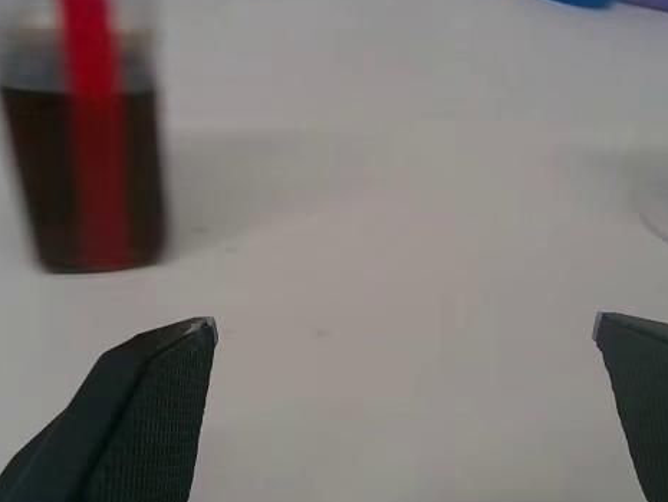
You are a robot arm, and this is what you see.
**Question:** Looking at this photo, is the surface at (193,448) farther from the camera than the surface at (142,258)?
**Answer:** no

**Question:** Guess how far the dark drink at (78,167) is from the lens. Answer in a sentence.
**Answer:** The dark drink at (78,167) sits 173 mm from the camera.

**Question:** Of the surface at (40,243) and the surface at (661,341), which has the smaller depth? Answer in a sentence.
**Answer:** The nearer to the camera, of the surface at (40,243) and the surface at (661,341), is the surface at (661,341).

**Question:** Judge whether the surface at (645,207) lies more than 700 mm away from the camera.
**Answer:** no

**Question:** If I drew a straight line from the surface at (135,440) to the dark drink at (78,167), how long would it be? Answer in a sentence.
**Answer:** From the surface at (135,440) to the dark drink at (78,167) it is 126 mm.

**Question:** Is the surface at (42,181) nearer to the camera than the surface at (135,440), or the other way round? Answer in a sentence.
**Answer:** Measured from the camera, the closer of the surface at (135,440) and the surface at (42,181) is the surface at (135,440).

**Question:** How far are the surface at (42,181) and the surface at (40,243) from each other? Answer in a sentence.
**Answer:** The distance from the surface at (42,181) to the surface at (40,243) is 21 mm.

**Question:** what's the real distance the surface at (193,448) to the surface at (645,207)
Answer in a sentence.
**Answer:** The real-world distance between the surface at (193,448) and the surface at (645,207) is approximately 276 mm.

